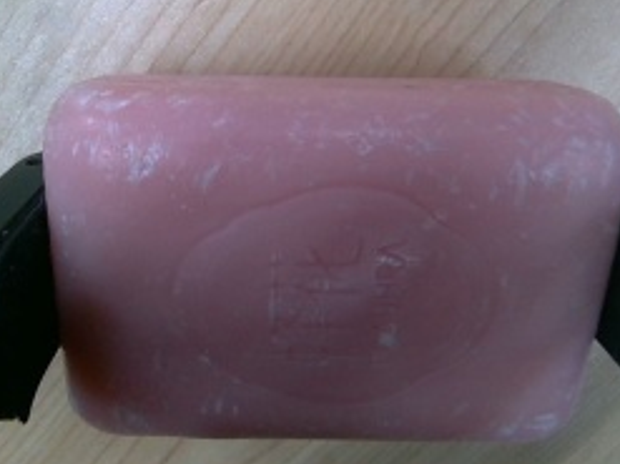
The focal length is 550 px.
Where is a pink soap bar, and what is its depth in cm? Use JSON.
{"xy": [337, 254], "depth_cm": 7.0}
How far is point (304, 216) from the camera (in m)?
0.069
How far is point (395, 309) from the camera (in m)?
0.073
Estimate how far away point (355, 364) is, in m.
0.075
